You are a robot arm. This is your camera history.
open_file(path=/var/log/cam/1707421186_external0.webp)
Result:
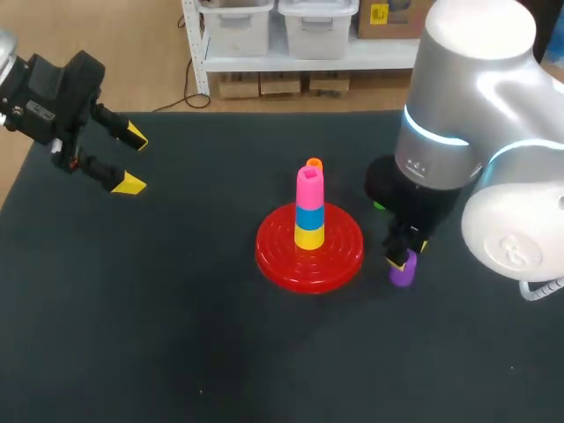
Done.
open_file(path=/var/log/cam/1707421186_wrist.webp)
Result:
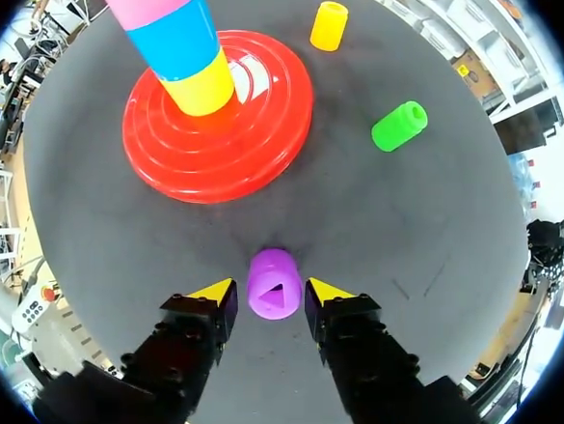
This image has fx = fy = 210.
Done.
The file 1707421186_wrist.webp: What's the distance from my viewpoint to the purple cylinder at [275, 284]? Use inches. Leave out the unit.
4.0
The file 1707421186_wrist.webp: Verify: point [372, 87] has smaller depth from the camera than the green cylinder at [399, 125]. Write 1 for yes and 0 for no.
0
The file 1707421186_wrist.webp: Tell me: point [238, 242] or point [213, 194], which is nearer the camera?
point [213, 194]
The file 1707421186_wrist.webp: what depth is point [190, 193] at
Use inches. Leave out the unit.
5.2
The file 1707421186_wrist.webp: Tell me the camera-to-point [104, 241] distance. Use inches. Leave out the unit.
5.7
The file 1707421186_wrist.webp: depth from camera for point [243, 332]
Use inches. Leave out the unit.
6.0
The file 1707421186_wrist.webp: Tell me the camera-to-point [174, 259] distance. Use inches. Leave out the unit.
5.9
